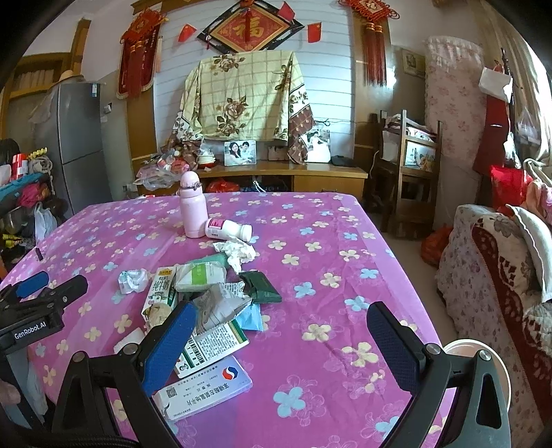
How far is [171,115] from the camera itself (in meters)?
1.437

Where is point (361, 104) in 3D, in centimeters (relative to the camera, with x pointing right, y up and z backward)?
(68.4, 115.3, -137.1)

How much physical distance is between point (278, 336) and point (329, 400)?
117 millimetres

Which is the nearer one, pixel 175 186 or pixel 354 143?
pixel 175 186

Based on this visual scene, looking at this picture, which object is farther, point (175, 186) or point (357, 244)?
point (175, 186)

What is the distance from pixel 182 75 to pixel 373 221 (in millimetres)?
2055

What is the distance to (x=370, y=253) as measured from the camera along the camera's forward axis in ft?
1.492

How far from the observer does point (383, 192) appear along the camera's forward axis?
145.5cm

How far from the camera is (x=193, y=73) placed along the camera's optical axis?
115.0 cm

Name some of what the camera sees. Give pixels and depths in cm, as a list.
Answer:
- flat medicine boxes [207,383]: 19.8 cm

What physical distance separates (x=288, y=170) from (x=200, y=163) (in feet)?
2.215

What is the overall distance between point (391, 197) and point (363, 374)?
1.386 m

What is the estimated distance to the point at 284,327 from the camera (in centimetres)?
29.6

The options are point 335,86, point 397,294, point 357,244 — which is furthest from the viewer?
point 335,86

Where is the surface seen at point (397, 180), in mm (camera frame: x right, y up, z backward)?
(798, 429, -1215)

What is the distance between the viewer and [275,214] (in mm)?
639

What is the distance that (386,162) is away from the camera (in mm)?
1341

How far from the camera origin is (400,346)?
6.9 cm
